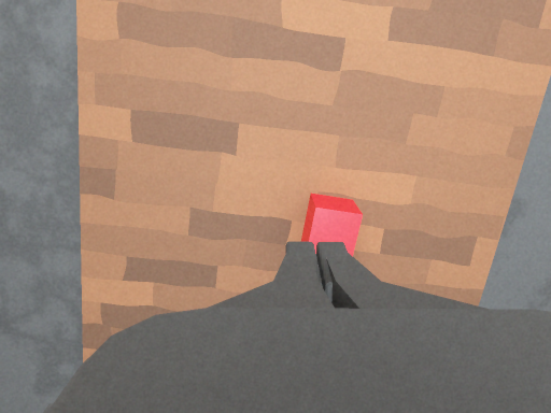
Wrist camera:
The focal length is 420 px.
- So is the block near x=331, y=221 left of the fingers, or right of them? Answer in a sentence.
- With the gripper as reference, the block near x=331, y=221 sits to the right.
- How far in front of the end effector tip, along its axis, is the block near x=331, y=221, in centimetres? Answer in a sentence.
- Along where the gripper points, the separation between its tips and the block near x=331, y=221 is 18.6 centimetres.
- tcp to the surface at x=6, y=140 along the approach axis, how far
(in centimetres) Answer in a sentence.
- For the fingertips to be even with the surface at x=6, y=140, the arm must advance 21.7 centimetres.
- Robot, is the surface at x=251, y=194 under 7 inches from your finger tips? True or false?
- False
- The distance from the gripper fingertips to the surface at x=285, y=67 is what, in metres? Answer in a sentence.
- Distance from the claw tips to the surface at x=285, y=67 is estimated at 0.230 metres.
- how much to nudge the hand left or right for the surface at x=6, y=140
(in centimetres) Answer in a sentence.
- To line the gripper up with the surface at x=6, y=140, it needs to move 23.0 centimetres to the left.
